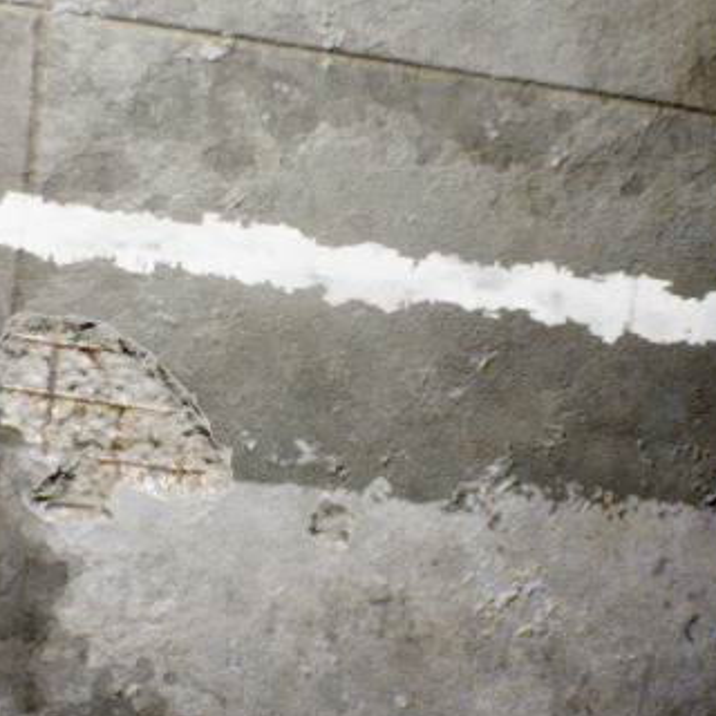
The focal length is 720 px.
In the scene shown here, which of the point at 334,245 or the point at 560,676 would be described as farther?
the point at 560,676

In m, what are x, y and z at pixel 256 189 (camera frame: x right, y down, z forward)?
(-0.23, -0.38, 1.53)

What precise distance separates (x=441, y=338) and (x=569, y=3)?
30.0 inches

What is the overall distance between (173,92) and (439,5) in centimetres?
59

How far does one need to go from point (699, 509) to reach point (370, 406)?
87cm

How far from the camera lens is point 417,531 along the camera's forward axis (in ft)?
5.90

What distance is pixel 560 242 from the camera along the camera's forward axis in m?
1.70

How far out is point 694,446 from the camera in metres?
1.92

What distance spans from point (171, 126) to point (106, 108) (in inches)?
5.7

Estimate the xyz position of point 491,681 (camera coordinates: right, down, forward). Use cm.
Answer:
(30, 77, 191)

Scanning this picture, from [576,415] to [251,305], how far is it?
32.0 inches

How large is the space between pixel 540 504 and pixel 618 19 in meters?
1.10

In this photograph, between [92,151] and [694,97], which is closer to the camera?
[92,151]

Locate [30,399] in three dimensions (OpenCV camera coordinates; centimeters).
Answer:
(-75, 9, 155)

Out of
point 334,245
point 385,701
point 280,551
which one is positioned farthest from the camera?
point 385,701

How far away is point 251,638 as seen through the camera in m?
1.77

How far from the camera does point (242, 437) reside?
5.47ft

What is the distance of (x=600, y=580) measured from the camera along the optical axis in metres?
1.93

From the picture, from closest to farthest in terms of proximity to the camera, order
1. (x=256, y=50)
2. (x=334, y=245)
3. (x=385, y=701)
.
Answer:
(x=256, y=50), (x=334, y=245), (x=385, y=701)

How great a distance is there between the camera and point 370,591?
180cm

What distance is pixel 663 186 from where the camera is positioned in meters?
1.72

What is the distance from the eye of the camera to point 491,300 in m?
1.71
